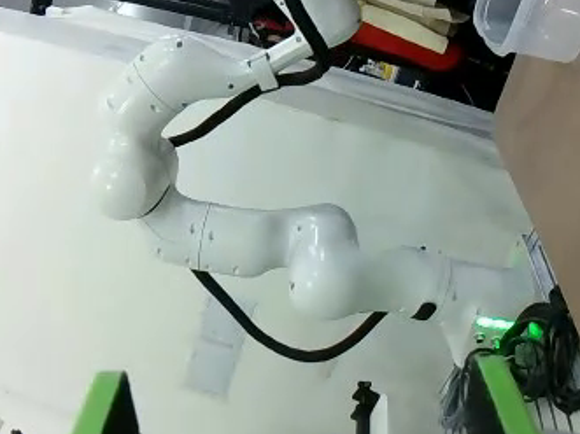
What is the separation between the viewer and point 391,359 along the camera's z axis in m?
2.462

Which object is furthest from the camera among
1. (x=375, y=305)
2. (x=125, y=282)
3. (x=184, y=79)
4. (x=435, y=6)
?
(x=125, y=282)

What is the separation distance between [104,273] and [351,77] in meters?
1.207

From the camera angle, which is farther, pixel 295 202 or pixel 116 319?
pixel 116 319

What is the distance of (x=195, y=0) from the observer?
2189mm

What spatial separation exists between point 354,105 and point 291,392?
126.1cm

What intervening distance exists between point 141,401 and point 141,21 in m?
1.665

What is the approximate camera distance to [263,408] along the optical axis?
2682mm

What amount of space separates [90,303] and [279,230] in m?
1.731

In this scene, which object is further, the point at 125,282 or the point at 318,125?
the point at 125,282

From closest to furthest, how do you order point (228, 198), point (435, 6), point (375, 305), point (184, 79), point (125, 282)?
point (184, 79) < point (375, 305) < point (435, 6) < point (228, 198) < point (125, 282)

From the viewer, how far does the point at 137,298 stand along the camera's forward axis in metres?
2.433

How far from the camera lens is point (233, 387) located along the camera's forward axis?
263.6 centimetres

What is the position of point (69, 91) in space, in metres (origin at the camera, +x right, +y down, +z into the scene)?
(-0.748, -0.421, 2.019)

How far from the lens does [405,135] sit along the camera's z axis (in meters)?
1.977

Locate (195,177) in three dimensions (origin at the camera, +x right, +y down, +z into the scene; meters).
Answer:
(-0.320, -0.132, 2.113)

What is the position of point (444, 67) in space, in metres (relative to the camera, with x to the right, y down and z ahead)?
(0.521, -0.504, 2.047)

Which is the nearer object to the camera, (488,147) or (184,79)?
(184,79)

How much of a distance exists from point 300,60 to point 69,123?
1.434m

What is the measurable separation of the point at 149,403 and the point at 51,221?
987mm

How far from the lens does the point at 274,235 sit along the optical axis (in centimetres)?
97.9

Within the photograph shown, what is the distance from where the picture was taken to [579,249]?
23.83 inches

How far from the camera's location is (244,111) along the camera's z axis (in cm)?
197.5
